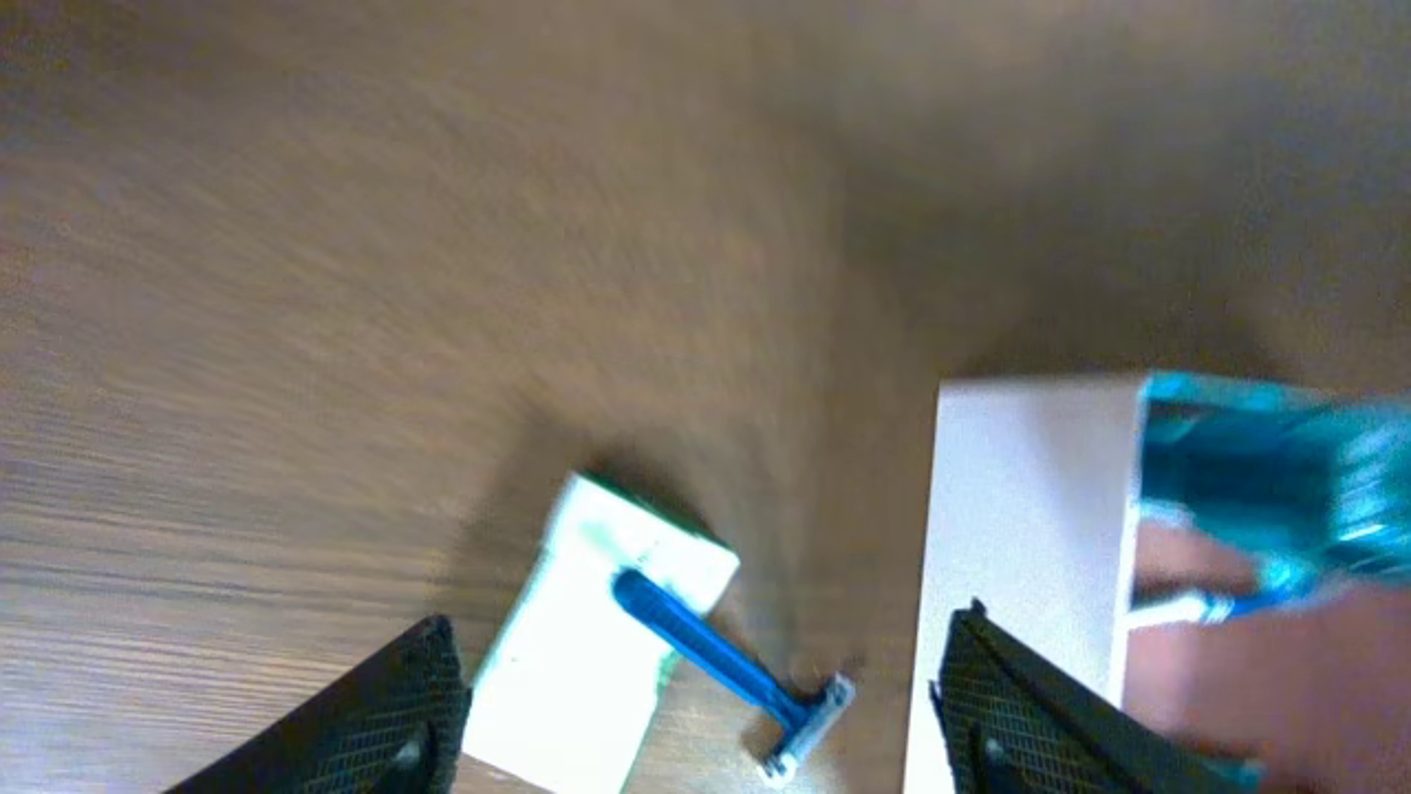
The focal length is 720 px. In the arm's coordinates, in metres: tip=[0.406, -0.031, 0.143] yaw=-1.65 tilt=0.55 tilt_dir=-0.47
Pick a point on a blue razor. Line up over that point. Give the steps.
Blue razor: pixel (658, 609)
Spot straight below the gripper: (611, 531)
Gap right in the image ~ 0.012 m
Gap up in the image ~ -0.020 m
Image right, in the arm's axes = (cos(yaw), sin(yaw)) = (cos(-1.65), sin(-1.65)) = (-0.079, -0.997)
Image up, in the arm's axes = (-sin(yaw), cos(yaw)) = (0.997, -0.079)
Move = gap right * image right + gap up * image up = 0.012 * (-0.079, -0.997) + (-0.020) * (0.997, -0.079) = (-0.021, -0.010) m
Target = tip + move = (0.406, -0.031) + (-0.021, -0.010) = (0.385, -0.041) m
Length of the move = sqrt((-0.021)**2 + (-0.010)**2) = 0.023 m
Lined up to begin with (within 0.02 m)? 0.023 >= 0.02, so no
